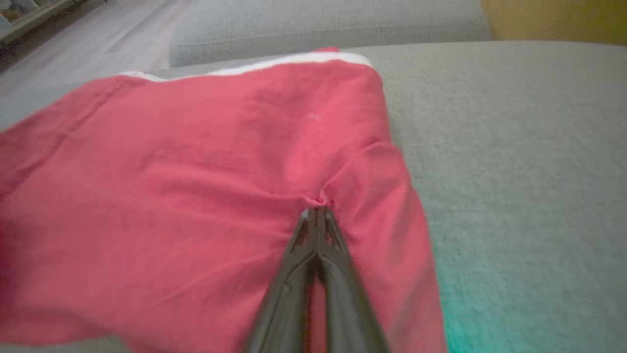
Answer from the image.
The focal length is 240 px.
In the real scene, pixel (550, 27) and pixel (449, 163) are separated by 0.397 m, point to point.
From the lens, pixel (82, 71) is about 1.180 m away.
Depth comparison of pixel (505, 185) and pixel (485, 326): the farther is pixel (505, 185).
